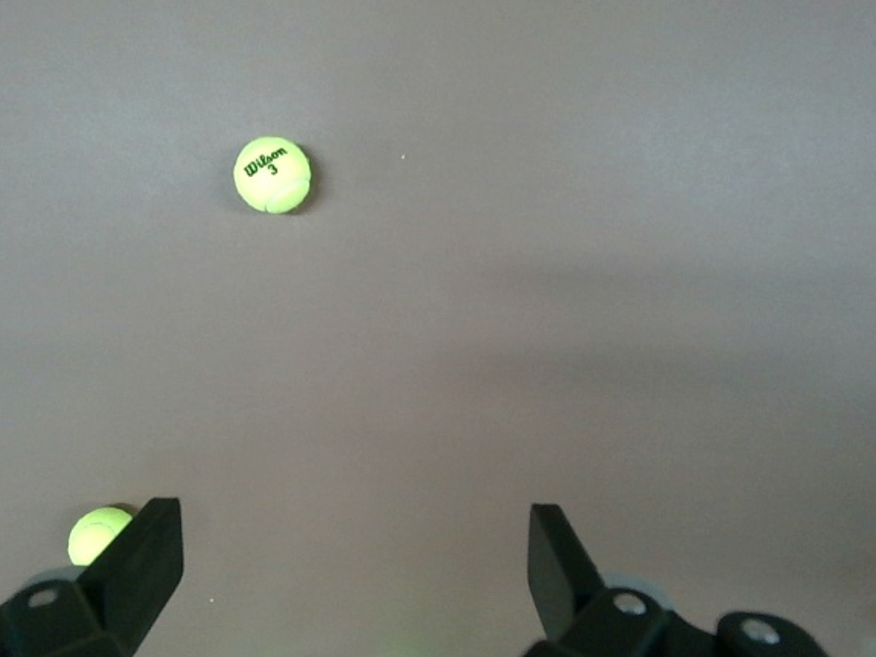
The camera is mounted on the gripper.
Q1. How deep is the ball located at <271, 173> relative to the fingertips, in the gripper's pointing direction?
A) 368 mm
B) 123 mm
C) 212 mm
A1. A

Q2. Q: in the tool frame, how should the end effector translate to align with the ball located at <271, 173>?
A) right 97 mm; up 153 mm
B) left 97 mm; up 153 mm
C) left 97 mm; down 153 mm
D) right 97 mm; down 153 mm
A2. B

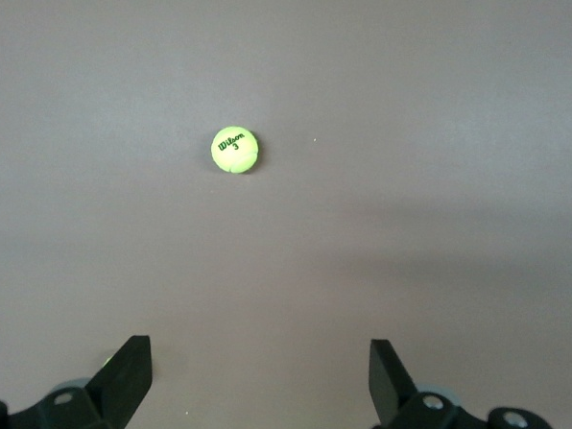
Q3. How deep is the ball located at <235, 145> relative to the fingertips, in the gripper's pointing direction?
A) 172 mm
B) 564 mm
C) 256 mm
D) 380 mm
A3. D

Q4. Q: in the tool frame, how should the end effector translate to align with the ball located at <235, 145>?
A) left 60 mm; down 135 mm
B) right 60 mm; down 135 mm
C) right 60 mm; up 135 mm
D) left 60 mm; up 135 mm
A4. D

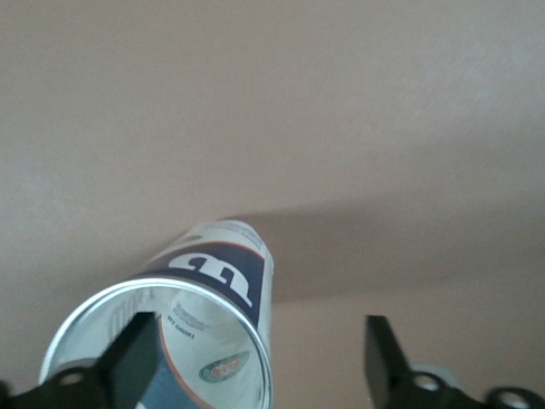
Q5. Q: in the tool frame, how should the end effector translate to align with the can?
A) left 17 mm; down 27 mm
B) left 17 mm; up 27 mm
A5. B

